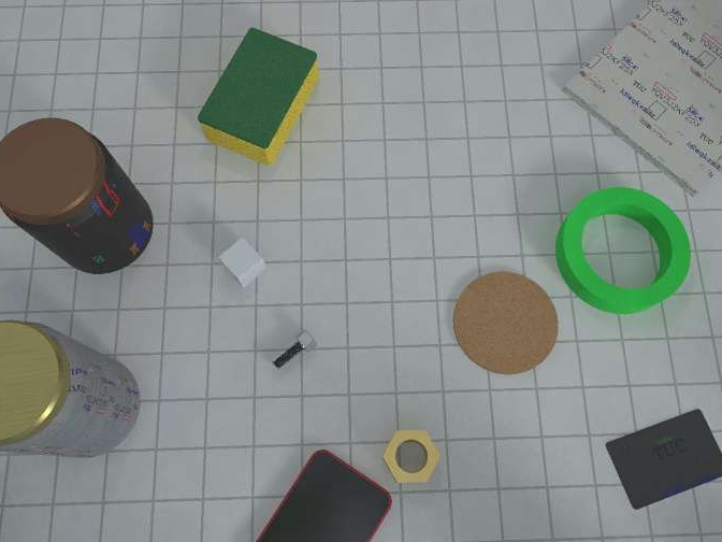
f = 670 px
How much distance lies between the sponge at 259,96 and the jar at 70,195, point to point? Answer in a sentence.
The estimated distance from the jar at 70,195 to the sponge at 259,96 is 7.6 inches.

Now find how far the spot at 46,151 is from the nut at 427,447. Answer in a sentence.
Measured point to point, the nut at 427,447 and the spot at 46,151 are 13.8 inches apart.

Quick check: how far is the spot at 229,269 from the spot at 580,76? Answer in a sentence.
The real-world distance between the spot at 229,269 and the spot at 580,76 is approximately 14.6 inches.

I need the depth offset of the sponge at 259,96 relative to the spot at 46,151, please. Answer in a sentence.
The distance from the camera to the sponge at 259,96 exceeds that to the spot at 46,151 by 4.4 inches.

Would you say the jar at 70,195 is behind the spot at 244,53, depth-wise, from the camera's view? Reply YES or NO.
NO.

